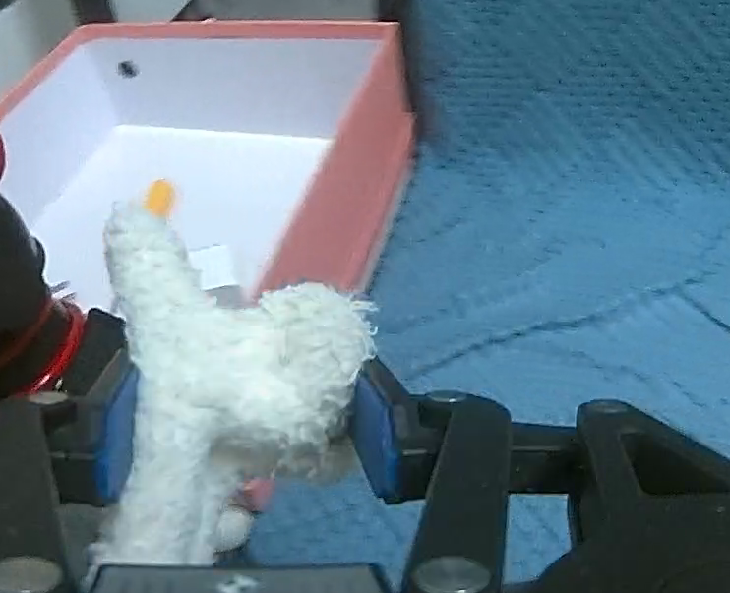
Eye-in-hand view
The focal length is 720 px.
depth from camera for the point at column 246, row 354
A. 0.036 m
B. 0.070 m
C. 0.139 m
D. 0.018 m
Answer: C
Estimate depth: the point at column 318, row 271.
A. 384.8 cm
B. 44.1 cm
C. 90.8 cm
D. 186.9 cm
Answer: B
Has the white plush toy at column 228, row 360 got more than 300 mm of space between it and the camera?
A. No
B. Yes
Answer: A
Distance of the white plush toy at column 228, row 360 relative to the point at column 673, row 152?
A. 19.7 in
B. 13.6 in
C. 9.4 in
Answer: A
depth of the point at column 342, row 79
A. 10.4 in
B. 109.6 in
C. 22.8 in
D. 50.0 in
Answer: C
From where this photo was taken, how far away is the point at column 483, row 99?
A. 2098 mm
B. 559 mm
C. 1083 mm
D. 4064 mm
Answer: B
